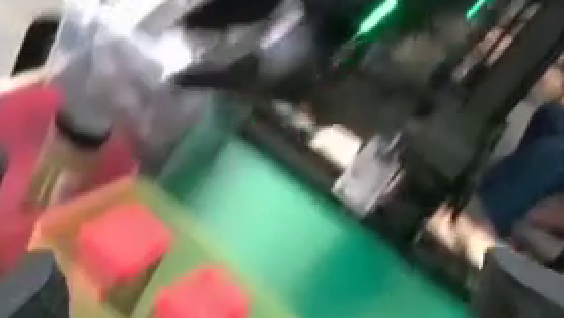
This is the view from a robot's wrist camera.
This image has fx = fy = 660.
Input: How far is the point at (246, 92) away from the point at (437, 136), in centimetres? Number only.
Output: 37.3
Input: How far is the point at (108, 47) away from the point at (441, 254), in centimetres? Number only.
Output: 46.1
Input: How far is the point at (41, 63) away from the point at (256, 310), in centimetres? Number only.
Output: 39.0
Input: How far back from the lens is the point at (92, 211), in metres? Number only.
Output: 0.495
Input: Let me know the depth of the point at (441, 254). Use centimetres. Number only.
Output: 79.8
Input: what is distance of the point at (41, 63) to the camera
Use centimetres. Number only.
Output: 71.2
